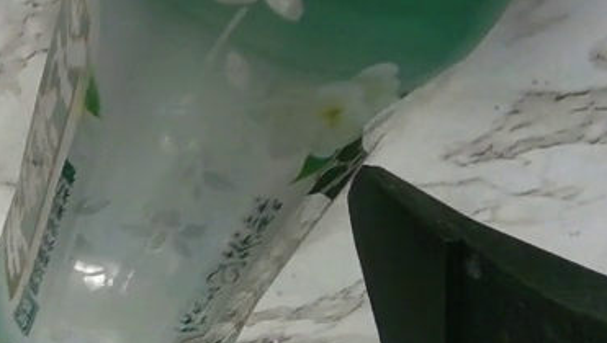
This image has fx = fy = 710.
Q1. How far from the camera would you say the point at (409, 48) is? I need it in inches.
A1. ~4.0 inches.

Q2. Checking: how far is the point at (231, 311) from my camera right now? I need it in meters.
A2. ~0.150 meters.

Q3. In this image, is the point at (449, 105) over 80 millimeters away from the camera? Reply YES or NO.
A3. YES.

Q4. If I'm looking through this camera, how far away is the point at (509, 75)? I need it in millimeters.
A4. ~165 millimeters.

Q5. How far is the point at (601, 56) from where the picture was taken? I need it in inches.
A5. ~6.3 inches.

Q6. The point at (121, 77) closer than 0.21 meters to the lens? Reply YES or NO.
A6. YES.

